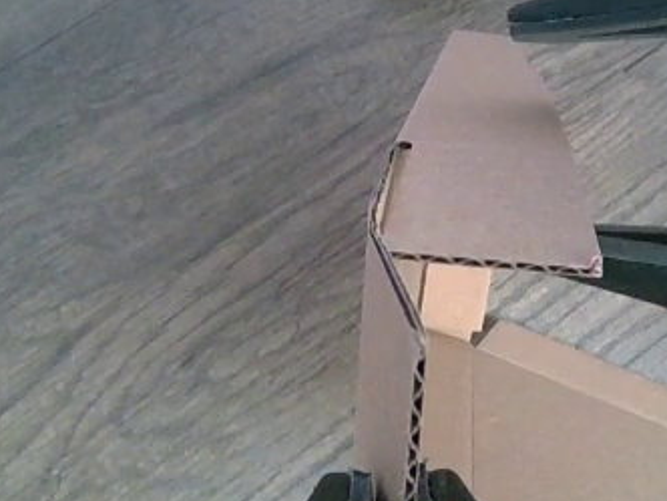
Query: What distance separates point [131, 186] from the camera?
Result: 15.3 inches
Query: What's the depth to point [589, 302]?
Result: 15.3 inches
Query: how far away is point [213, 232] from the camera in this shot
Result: 15.2 inches
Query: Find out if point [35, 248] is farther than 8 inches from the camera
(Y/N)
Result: Y
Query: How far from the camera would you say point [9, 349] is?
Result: 14.6 inches
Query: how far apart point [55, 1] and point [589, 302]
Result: 12.3 inches
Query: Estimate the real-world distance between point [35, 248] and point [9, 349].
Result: 1.9 inches
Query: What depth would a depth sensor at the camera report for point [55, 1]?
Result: 16.1 inches
